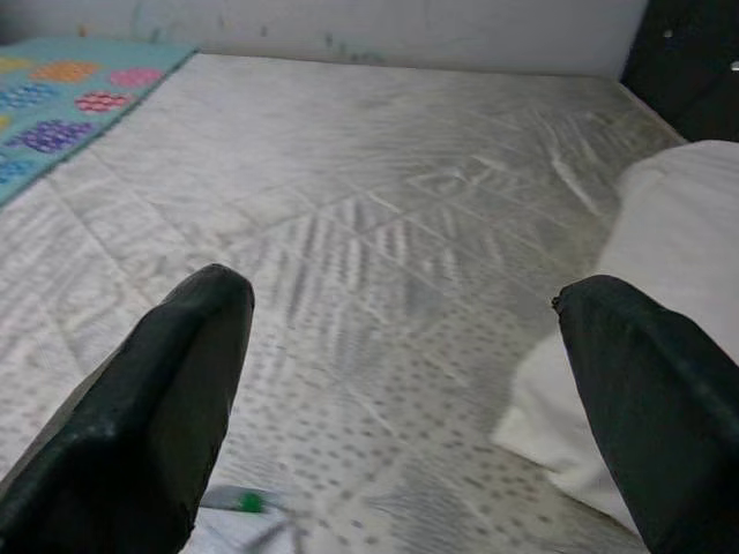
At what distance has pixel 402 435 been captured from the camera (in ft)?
1.52

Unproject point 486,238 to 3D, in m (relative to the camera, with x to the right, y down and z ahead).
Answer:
(0.185, -0.055, 0.722)

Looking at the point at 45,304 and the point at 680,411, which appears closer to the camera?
the point at 680,411

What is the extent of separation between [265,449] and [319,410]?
0.213 ft

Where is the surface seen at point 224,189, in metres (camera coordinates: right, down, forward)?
(-0.239, -0.142, 0.796)

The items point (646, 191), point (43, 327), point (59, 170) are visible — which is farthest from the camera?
point (59, 170)

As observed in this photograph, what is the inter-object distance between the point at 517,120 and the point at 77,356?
0.97 metres

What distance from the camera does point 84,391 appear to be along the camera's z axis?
6.1cm

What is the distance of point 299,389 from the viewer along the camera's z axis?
50.0cm

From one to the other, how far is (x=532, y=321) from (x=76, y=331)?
0.55m

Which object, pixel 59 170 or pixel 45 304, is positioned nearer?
pixel 45 304

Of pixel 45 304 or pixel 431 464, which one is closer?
pixel 431 464

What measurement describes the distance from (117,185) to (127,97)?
388 millimetres

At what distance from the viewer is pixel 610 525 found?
1.345ft

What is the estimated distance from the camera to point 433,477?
435mm

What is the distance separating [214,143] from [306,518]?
0.74 m

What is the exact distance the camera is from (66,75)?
1142 millimetres

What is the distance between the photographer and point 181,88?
3.699 feet

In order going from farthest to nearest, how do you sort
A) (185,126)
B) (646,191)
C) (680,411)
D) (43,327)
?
(185,126), (646,191), (43,327), (680,411)

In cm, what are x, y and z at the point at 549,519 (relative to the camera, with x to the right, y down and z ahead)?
(16.0, 21.5, 41.1)

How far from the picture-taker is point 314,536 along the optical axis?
39.2 centimetres

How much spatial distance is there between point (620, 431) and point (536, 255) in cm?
65.2

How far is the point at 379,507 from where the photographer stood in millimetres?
412
